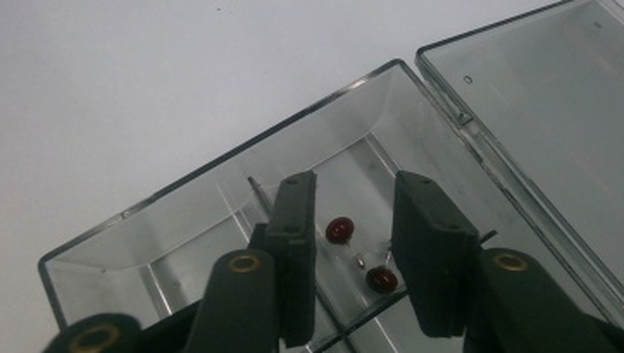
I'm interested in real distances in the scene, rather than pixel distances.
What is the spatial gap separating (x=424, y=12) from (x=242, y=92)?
0.098 m

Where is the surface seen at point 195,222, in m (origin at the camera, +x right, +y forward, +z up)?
(-0.044, 0.142, -0.018)

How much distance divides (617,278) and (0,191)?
0.821ft

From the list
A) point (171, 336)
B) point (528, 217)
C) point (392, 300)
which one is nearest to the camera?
point (171, 336)

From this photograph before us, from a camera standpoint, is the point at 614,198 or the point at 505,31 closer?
the point at 614,198

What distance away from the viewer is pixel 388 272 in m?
0.132

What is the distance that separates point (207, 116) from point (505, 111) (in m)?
0.132

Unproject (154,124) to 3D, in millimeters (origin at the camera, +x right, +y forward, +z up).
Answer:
(-71, 168, 23)

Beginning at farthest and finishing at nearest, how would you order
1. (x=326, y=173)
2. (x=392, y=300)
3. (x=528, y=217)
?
1. (x=326, y=173)
2. (x=392, y=300)
3. (x=528, y=217)

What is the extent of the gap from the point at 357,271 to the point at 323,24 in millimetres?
118

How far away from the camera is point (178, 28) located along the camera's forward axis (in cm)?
18.6

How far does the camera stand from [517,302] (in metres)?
0.056

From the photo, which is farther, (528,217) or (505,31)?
(505,31)

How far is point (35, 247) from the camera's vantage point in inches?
5.98

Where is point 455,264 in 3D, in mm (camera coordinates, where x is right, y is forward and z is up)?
(27, 69, -16)

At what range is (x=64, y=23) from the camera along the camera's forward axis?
18.9 cm

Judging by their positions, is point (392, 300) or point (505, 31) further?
point (505, 31)

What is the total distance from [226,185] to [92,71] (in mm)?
108

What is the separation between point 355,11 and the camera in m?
0.185

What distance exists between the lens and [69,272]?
11.0 cm

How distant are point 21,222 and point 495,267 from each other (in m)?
0.178

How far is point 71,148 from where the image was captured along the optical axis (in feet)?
0.544

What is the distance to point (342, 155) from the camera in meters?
0.158
